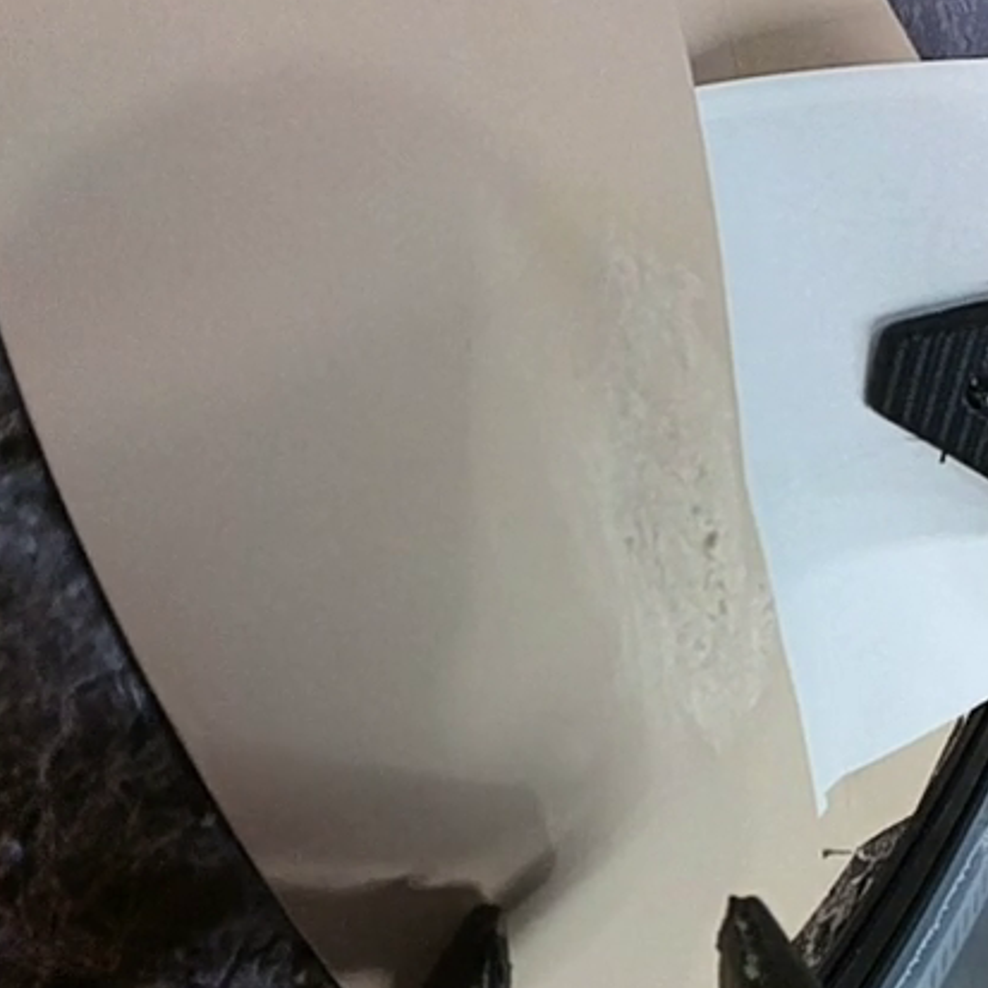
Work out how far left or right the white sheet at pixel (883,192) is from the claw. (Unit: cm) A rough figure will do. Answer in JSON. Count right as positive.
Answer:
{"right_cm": 4}
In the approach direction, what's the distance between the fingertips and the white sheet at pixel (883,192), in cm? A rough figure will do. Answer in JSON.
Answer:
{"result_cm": 6}
